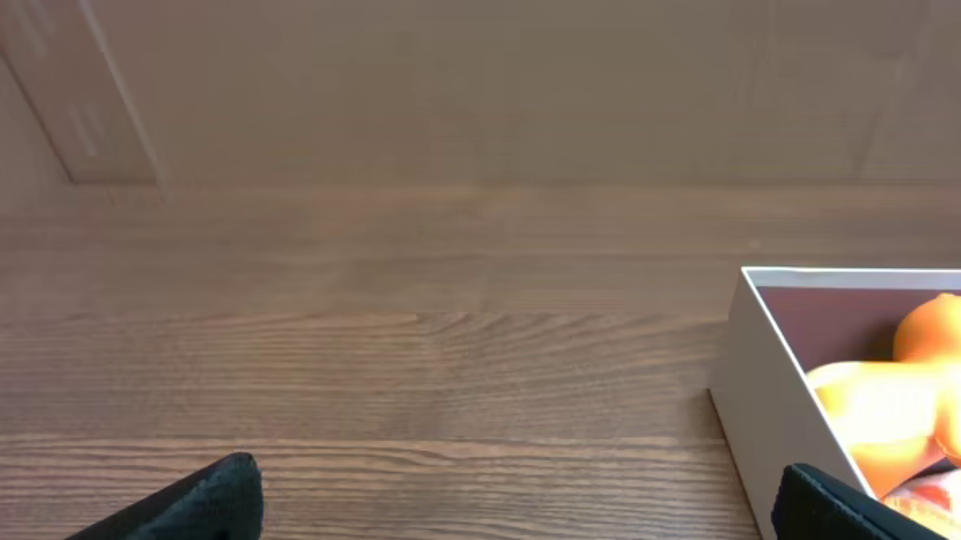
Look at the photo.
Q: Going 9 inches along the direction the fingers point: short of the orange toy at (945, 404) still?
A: no
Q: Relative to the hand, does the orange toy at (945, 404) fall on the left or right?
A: My answer: right.
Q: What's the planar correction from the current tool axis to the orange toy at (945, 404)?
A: You'd move 7.0 inches to the right and 2.6 inches down.
